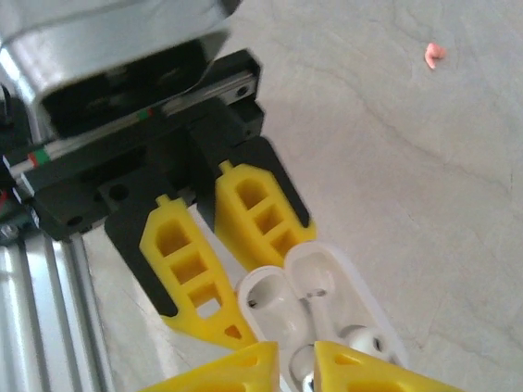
[request] If this photo were mirrored side-to-side, on which side of centre would the tiny salmon-pink earbud at [431, 55] be: left or right?
[reply] left
[request] If someone wants the gripper to back off from the tiny salmon-pink earbud at [431, 55], which way, left or right, should they move it in the camera's view?
[reply] left
